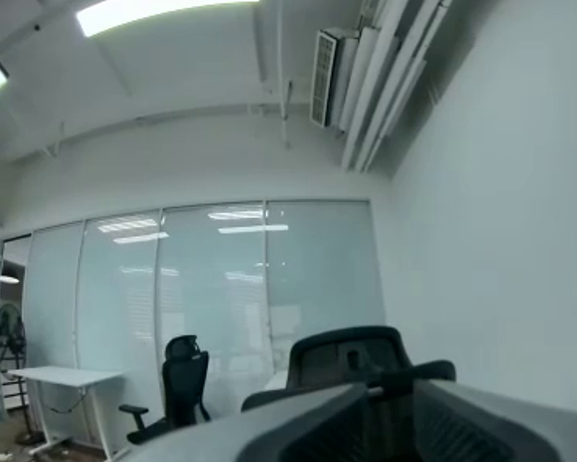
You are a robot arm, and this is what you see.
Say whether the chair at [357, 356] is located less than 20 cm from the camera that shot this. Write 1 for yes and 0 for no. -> 0
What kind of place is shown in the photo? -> An office-like room
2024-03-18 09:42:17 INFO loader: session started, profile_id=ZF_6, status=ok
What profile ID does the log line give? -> The profile ID in the log line is ZF_6.
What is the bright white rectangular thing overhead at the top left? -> It is a ceiling light.
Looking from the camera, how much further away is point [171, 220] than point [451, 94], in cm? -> about 116.2 cm
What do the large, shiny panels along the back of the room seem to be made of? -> They seem to be made of frosted glass.
